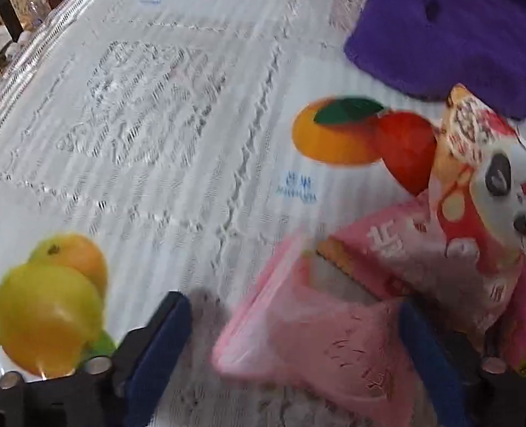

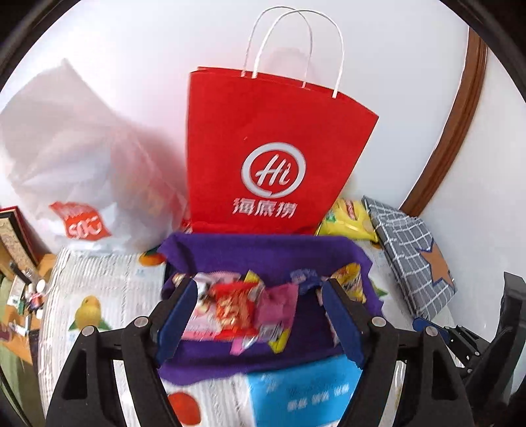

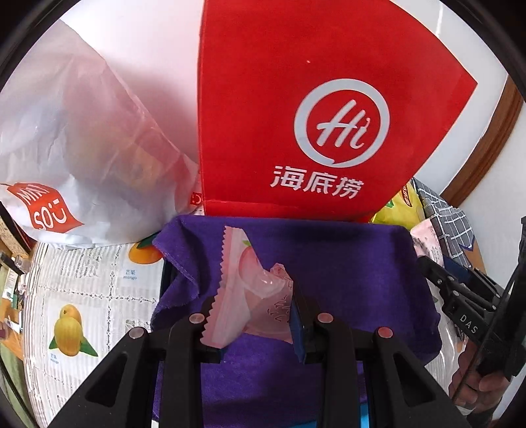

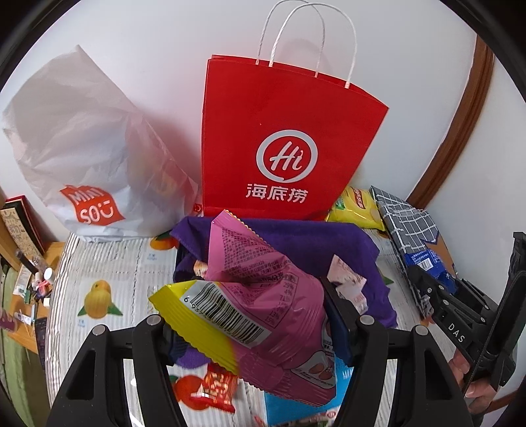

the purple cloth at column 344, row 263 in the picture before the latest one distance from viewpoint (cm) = 24
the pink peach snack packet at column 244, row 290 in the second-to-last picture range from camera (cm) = 10
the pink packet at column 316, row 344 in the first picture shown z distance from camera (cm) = 10
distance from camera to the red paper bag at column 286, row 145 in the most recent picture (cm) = 24
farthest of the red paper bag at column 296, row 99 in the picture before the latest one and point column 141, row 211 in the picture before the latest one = point column 141, row 211 in the picture before the latest one
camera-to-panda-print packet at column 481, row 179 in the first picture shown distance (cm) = 9
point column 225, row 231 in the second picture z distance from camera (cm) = 33
